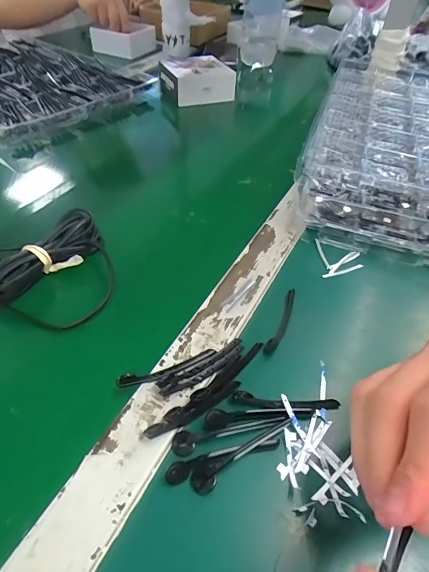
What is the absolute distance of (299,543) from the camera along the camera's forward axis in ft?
0.683

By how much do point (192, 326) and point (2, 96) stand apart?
1.730ft

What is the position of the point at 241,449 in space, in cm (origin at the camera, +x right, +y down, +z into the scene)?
(1.7, 10.2, 23.6)

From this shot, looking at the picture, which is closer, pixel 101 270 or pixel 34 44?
pixel 101 270

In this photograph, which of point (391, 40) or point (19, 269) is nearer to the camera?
point (19, 269)

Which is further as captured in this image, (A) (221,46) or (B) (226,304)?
(A) (221,46)

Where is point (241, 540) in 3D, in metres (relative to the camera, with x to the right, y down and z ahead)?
(0.015, 0.141, 0.209)

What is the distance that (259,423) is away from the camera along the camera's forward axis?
0.247 meters

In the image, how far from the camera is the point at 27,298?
353 millimetres

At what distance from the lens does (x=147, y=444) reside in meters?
0.237

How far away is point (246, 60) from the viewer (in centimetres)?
85.6

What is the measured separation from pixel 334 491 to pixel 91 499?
14.0 centimetres

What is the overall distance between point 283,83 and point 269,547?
42.79 inches

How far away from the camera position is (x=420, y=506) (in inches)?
5.78

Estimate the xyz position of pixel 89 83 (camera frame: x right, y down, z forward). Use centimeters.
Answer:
(-21.8, -35.2, 65.5)

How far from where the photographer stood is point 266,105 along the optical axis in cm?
91.5

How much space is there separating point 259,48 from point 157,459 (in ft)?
2.915

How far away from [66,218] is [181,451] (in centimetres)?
23.8

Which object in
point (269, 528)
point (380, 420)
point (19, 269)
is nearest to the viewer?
point (380, 420)

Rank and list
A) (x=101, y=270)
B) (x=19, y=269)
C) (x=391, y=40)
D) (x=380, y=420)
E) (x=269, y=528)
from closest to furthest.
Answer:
(x=380, y=420), (x=269, y=528), (x=19, y=269), (x=101, y=270), (x=391, y=40)

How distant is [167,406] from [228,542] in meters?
0.085

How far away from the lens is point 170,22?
81.5 centimetres

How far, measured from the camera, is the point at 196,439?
0.237 m
